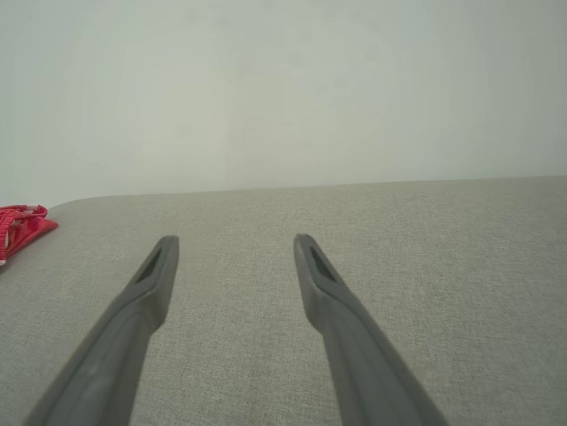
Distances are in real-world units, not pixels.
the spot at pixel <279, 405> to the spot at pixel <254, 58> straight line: 48.2 centimetres.
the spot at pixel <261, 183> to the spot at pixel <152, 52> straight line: 31.7 centimetres.
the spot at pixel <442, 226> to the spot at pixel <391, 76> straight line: 27.7 centimetres.
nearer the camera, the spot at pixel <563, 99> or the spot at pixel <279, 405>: The spot at pixel <279, 405>.
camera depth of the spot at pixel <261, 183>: 59.5 centimetres.
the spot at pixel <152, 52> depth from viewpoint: 49.8 centimetres.
